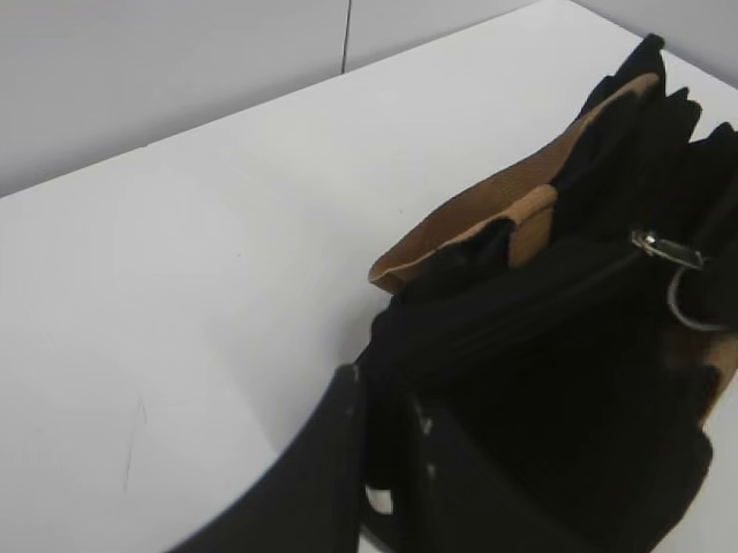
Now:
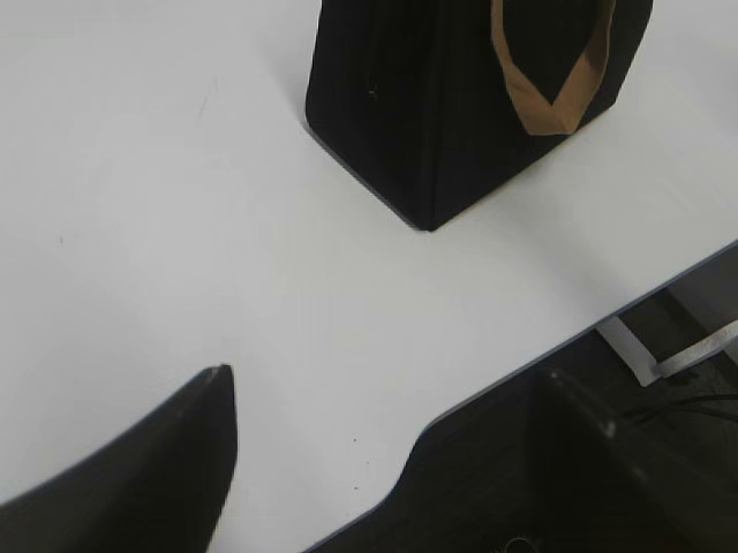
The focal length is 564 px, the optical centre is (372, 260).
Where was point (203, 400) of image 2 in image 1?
on the gripper
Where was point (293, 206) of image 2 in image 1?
out of view
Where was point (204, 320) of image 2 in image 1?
out of view
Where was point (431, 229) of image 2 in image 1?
out of view
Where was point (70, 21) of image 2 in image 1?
out of view
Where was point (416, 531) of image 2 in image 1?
out of view
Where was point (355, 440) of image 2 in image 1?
out of view
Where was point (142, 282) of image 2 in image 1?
out of view
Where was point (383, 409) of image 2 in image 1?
out of view
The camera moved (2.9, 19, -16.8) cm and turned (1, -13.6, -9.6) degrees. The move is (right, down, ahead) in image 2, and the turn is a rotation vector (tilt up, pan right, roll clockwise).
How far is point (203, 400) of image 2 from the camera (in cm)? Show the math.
Same point in image 1: it moves with the camera, so can't triangulate
Depth ≈ 10.0 cm
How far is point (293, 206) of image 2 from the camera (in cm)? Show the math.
Same point in image 1: out of view, so can't triangulate
Depth ≈ 45.3 cm
